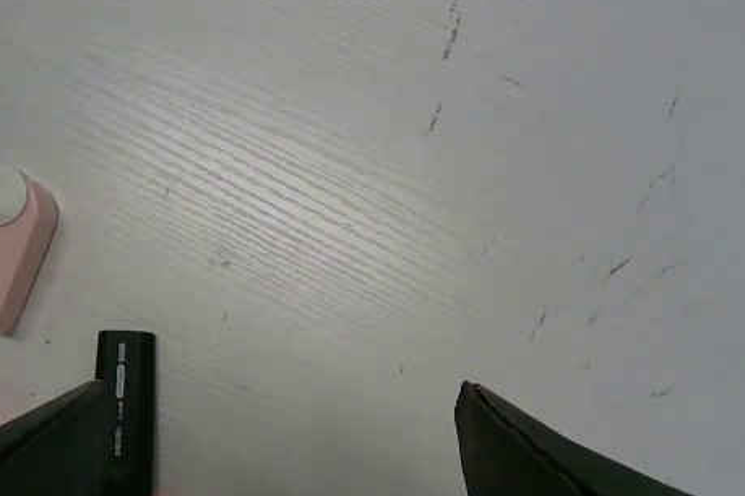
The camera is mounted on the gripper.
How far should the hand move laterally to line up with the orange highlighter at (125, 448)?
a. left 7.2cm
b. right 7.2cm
a
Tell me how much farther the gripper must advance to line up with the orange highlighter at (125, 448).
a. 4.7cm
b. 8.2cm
a
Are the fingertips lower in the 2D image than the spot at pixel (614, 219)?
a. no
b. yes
b
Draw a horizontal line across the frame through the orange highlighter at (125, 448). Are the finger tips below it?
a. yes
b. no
b
